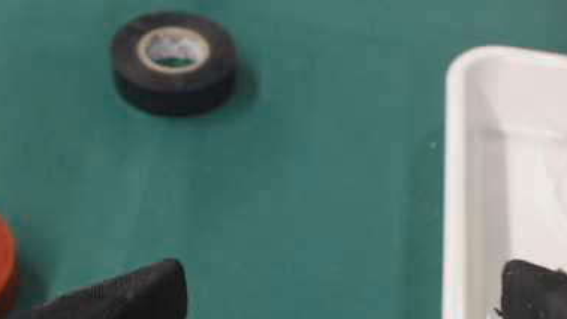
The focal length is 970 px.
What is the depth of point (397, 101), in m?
0.540
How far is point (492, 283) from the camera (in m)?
0.462
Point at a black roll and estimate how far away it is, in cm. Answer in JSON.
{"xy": [172, 57], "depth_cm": 52.8}
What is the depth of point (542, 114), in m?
0.529
